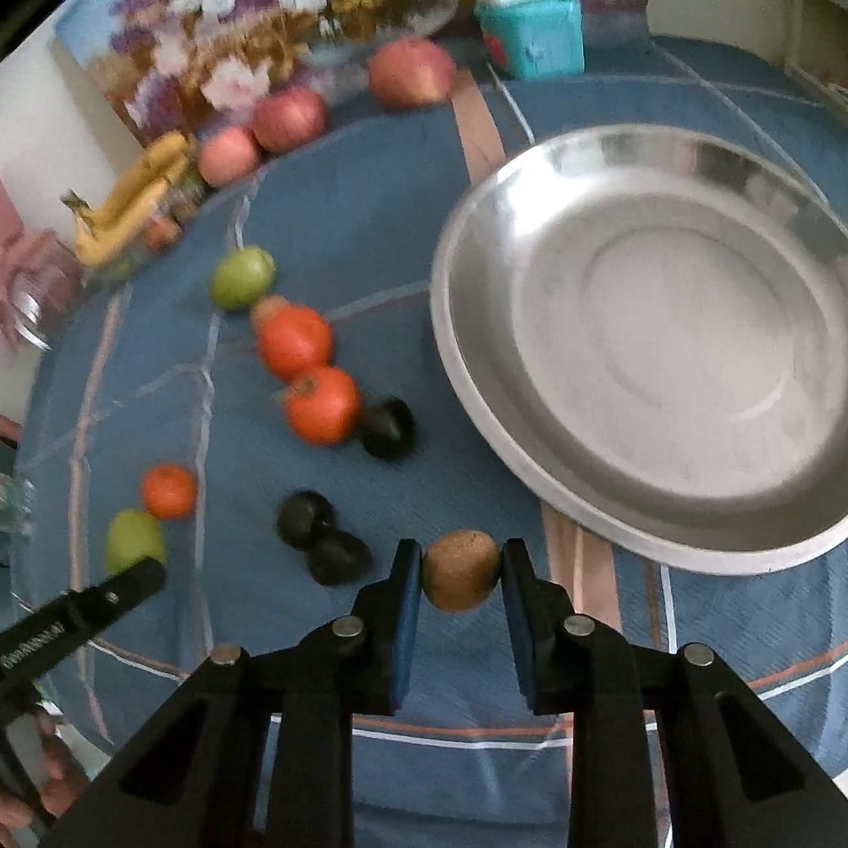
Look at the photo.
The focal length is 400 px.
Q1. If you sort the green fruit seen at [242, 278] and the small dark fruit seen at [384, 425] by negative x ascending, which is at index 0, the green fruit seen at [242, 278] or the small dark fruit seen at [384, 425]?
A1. The small dark fruit.

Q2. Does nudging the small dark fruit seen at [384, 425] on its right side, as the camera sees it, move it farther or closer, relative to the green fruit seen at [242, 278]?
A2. Closer.

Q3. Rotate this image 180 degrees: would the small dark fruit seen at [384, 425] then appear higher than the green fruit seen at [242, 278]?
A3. Yes.

